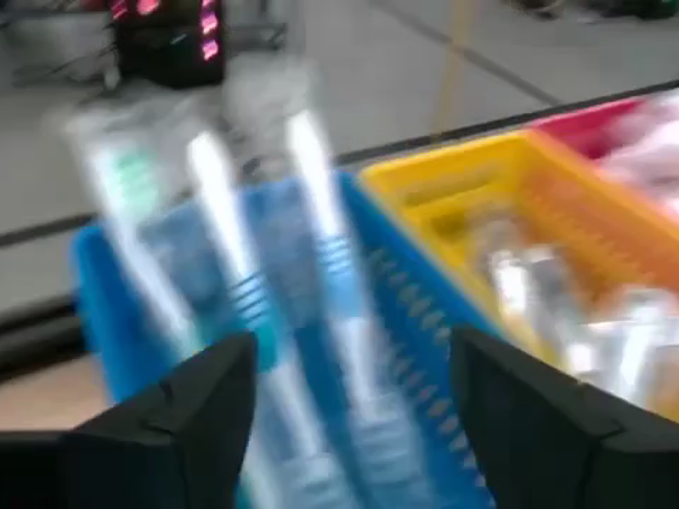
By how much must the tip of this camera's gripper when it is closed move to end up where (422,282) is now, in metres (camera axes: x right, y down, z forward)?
(0.027, -0.010, 0.060)

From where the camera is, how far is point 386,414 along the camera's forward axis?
0.518ft

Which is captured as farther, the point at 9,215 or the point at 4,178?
the point at 4,178

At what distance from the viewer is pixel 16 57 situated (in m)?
2.20

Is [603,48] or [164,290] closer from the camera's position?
[164,290]

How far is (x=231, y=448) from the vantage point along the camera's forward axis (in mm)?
81

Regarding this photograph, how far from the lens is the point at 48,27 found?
2.47 m

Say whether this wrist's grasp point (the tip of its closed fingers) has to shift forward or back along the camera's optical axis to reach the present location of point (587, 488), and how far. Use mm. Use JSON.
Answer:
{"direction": "back", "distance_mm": 47}

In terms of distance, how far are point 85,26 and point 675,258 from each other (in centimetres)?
302.4

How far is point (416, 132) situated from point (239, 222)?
208.1cm

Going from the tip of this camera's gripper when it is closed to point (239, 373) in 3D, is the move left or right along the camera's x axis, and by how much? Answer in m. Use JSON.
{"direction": "left", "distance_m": 0.021}

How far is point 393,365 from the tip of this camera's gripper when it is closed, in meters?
0.09

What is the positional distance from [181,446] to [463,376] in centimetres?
6.2

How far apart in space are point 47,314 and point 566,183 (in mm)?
247

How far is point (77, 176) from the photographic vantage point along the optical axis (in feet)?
5.23

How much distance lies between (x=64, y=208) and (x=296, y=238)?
1.58 metres

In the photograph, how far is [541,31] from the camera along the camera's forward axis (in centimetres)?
340.8

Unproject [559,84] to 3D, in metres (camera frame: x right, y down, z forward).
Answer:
(1.271, -0.989, 2.742)

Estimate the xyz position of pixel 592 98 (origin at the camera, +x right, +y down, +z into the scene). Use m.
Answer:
(1.398, -0.869, 2.636)

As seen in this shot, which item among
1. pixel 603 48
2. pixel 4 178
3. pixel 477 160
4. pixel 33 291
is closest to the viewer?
pixel 477 160

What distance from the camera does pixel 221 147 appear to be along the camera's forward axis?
174 mm

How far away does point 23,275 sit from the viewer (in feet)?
4.11

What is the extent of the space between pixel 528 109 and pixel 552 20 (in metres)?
1.72

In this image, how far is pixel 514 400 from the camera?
0.08 m

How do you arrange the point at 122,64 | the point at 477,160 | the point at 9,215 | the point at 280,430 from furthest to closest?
the point at 122,64
the point at 9,215
the point at 477,160
the point at 280,430

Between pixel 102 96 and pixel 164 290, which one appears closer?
pixel 164 290

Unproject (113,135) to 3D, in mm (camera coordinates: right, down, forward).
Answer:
(-83, -44, 162)
